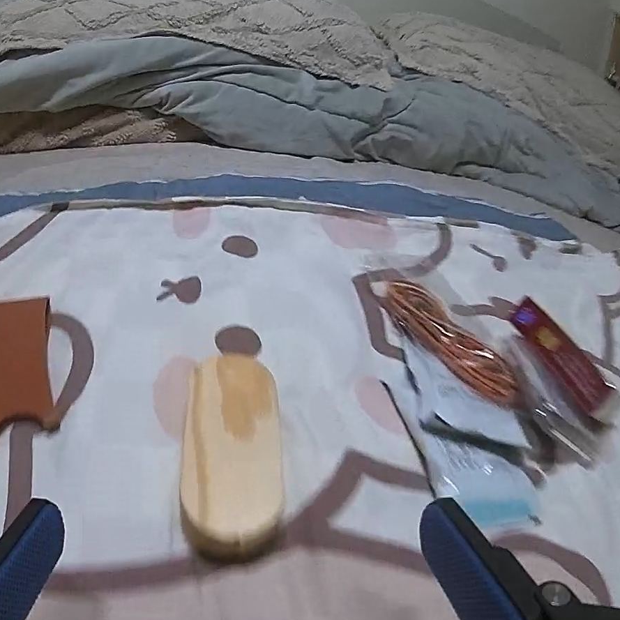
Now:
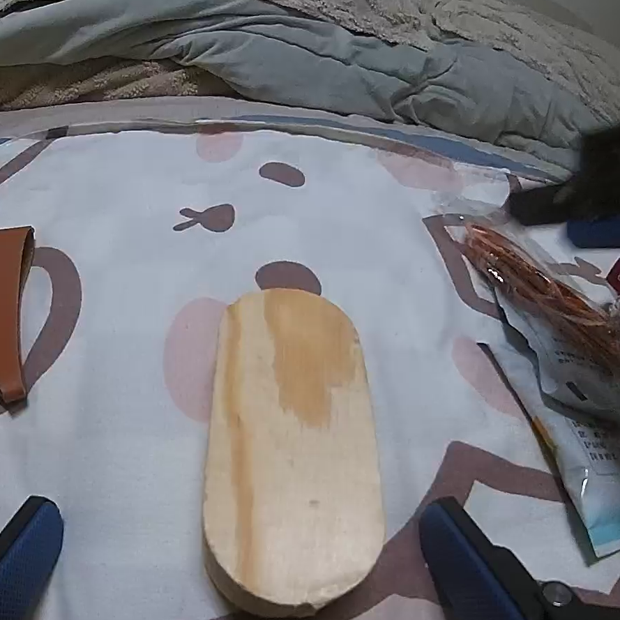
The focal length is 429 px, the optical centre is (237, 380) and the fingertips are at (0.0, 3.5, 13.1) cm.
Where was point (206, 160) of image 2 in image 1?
[180, 236]
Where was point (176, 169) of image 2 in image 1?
[156, 244]
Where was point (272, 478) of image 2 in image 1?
[218, 470]
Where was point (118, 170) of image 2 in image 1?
[112, 245]
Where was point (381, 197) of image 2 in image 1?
[318, 261]
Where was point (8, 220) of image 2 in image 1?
[27, 287]
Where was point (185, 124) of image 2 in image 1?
[163, 202]
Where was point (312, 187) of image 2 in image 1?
[263, 257]
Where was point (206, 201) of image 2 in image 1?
[179, 274]
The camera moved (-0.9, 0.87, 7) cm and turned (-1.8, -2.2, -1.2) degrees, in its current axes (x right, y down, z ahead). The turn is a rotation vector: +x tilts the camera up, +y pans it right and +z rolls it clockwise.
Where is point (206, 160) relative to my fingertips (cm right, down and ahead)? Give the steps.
Same point in image 1: (180, 236)
Lens distortion: too large to triangulate
Depth by eye ≈ 21.1 cm
Right of the camera ≈ -1.7 cm
Down from the camera ≈ -12.0 cm
Offset = (right, down, depth) - fingertips = (-1.7, -12.0, 21.1) - (0.0, 3.5, 13.1) = (-1.7, -15.5, 8.0) cm
Is that point where the fingertips would close? no
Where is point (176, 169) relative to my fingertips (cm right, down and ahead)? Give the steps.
Same point in image 1: (156, 244)
Lens distortion: too large to triangulate
Depth by eye ≈ 20.5 cm
Right of the camera ≈ -3.2 cm
Down from the camera ≈ -11.2 cm
Offset = (right, down, depth) - fingertips = (-3.2, -11.2, 20.5) - (0.0, 3.5, 13.1) = (-3.2, -14.7, 7.4) cm
Is that point where the fingertips would close? no
